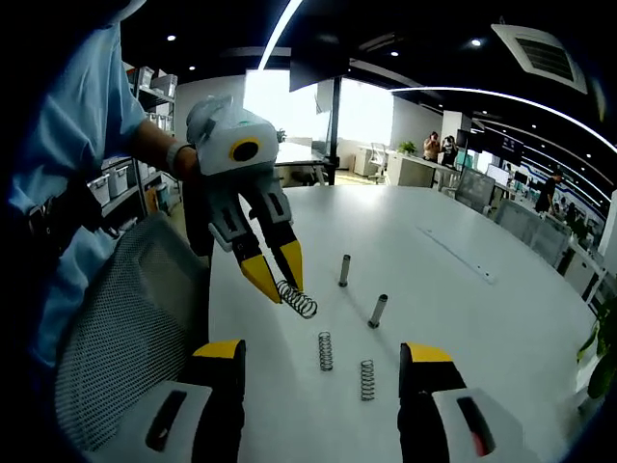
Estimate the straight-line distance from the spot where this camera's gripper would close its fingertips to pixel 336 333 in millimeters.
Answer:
152

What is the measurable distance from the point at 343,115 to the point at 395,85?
164.0 centimetres

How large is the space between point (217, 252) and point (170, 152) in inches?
9.67

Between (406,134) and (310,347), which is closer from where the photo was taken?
(310,347)

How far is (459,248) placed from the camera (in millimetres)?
479

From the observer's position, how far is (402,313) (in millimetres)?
294

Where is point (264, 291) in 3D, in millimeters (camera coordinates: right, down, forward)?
(-46, 42, 175)

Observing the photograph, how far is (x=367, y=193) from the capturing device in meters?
0.813

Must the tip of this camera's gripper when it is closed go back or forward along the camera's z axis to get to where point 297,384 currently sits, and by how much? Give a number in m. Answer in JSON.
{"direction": "forward", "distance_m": 0.070}

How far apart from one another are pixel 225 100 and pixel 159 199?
274.3 centimetres

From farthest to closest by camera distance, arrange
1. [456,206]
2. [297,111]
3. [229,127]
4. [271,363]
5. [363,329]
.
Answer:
[297,111] > [456,206] > [363,329] > [271,363] > [229,127]

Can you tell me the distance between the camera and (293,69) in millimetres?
983

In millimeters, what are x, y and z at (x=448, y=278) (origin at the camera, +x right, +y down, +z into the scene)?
(282, 71, 368)

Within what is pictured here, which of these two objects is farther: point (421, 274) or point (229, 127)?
point (421, 274)

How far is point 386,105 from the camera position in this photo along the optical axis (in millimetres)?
3821

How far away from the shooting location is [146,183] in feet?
5.556

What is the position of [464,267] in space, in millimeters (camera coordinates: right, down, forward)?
(357, 55, 401)

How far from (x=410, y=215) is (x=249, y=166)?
604 millimetres

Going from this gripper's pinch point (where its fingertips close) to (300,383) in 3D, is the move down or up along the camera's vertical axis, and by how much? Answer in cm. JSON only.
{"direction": "down", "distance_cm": 9.8}

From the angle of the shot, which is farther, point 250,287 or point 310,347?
point 250,287

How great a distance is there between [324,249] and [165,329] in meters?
0.339

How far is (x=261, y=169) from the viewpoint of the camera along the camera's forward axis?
0.192 m

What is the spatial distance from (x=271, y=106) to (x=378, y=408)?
4331 mm

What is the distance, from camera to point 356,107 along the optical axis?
12.313 feet

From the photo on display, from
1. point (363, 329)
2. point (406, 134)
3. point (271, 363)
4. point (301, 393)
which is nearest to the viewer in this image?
point (301, 393)

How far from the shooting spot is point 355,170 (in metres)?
4.473

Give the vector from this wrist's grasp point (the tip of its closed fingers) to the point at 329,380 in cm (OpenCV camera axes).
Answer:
(1.1, 9.7, 7.6)
